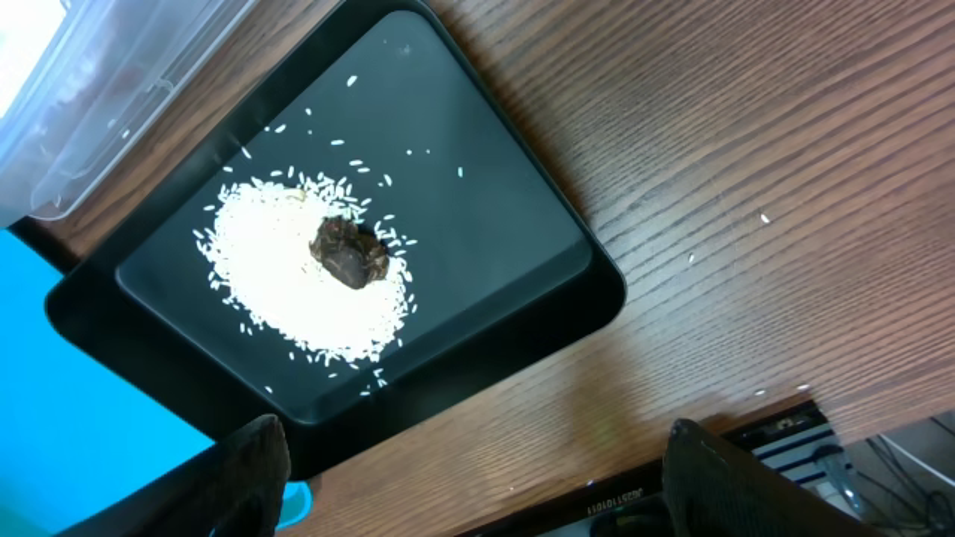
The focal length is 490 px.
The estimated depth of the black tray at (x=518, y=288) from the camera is 286mm.
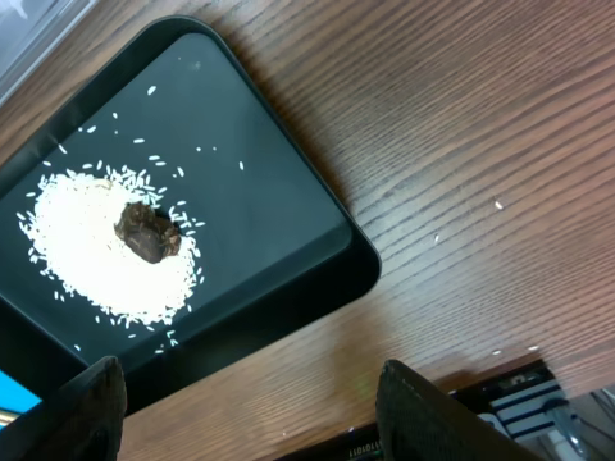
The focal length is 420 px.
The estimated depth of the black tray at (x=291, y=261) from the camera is 288mm.
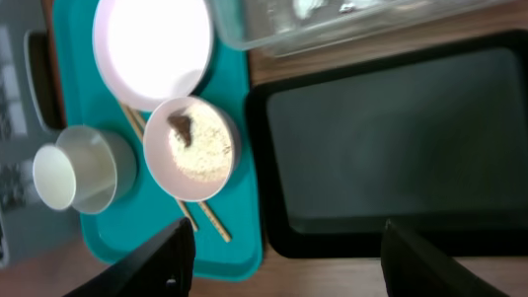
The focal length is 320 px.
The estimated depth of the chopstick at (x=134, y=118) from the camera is 438mm.
